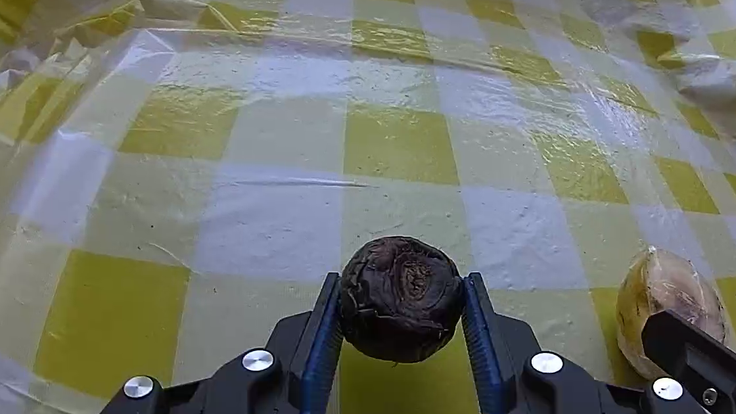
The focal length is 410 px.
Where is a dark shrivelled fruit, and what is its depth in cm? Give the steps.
Pixel: (403, 288)
Endpoints: (398, 362), (405, 236)
Size in pixels = sqrt((405 - 398)^2 + (362 - 236)^2) = 126 px
True size: about 3.5 cm
Distance = focal length * true size / size in pixels = 410 * 3.5 / 126 = 11.4 cm
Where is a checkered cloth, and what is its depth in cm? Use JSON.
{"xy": [183, 63], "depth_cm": 21.4}
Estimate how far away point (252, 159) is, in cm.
17.8
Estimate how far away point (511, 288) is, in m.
0.17
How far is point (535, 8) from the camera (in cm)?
40.7
